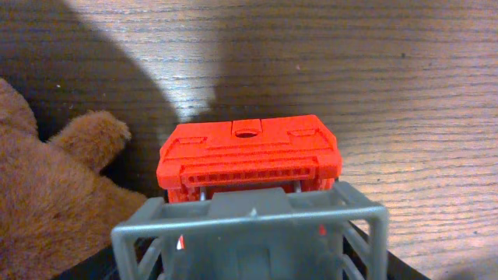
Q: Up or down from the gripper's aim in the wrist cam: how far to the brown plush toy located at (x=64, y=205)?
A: Up: 19 millimetres.
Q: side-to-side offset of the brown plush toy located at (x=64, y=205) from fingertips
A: Left: 57 millimetres.
